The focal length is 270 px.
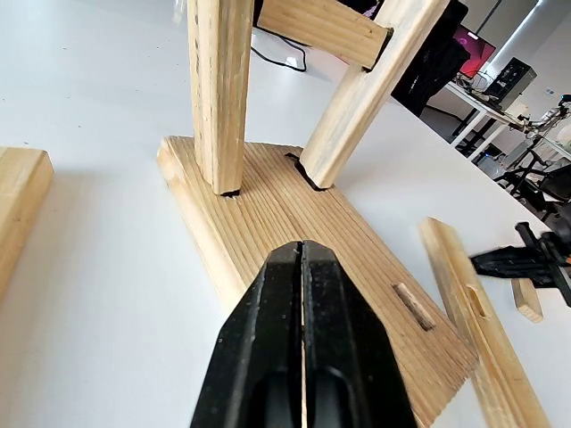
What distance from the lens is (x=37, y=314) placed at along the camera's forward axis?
120mm

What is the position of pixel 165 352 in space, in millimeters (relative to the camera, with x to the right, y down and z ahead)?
(-62, 59, 132)

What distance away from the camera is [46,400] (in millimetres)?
103

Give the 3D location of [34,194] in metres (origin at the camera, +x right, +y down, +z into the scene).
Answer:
(-0.140, -0.020, 0.146)

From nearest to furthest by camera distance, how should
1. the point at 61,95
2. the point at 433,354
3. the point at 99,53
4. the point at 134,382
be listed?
the point at 134,382
the point at 433,354
the point at 61,95
the point at 99,53

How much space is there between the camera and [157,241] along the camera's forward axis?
0.169 meters

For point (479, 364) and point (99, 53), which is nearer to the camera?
point (479, 364)

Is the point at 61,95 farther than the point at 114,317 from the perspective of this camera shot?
Yes

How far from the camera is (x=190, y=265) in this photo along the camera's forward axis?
0.167m

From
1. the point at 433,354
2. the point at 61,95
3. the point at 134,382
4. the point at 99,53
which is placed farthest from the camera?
the point at 99,53

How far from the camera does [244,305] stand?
0.069 metres

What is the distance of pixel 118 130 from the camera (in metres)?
0.218

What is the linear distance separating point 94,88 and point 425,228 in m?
0.361

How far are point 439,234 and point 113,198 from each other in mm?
306

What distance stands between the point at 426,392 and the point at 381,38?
0.711ft

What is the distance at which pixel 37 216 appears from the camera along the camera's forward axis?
0.489ft

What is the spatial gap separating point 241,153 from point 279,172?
67 mm

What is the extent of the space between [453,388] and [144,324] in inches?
6.79

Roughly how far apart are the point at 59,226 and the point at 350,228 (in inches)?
7.42

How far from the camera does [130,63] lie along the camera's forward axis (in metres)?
0.299

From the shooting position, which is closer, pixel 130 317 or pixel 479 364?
pixel 130 317

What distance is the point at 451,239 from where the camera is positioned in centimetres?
30.5

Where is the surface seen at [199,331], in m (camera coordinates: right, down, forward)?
(-0.051, 0.053, 0.145)
